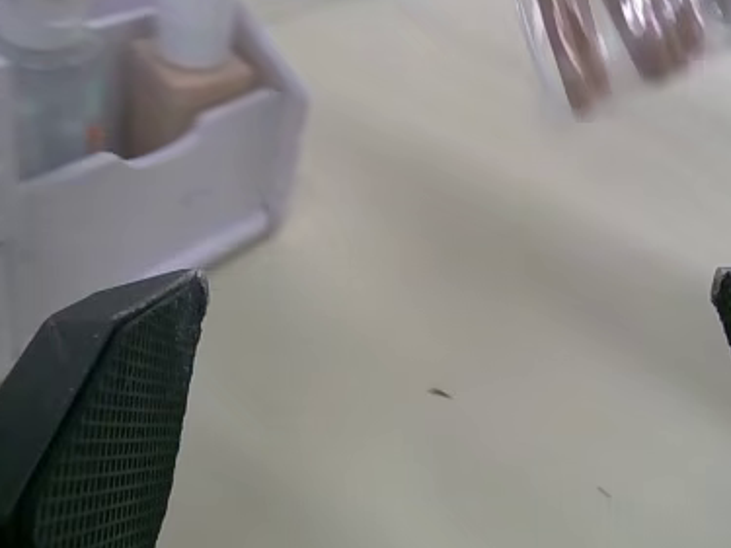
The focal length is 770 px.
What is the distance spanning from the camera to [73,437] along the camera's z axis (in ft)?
0.212

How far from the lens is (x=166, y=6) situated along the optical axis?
0.235 m

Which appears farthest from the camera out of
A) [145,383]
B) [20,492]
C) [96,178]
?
[96,178]

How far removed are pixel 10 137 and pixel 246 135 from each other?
96 millimetres

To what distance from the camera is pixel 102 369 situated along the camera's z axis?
70 millimetres

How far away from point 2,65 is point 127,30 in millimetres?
78

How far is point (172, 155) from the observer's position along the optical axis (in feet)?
0.793

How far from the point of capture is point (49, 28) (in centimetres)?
20.1

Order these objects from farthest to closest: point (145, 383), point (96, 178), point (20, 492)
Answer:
point (96, 178), point (145, 383), point (20, 492)

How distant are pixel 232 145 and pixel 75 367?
0.201 meters

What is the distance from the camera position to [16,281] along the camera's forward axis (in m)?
0.214

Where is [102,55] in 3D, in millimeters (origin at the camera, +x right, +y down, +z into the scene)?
(-82, -68, 236)

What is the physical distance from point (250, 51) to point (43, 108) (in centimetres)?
8.2

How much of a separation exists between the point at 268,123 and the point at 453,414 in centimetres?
12.0

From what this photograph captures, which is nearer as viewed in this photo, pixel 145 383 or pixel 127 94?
pixel 145 383

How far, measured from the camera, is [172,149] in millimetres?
243

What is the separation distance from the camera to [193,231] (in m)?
0.272

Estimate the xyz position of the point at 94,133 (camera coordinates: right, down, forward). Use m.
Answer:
(-0.082, -0.043, 0.232)

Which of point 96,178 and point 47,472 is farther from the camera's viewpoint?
point 96,178

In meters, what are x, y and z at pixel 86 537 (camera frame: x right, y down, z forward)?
(-0.024, 0.022, 0.067)

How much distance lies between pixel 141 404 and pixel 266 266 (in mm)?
222

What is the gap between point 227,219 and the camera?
11.22 inches

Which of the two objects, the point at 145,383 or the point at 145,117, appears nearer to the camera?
the point at 145,383
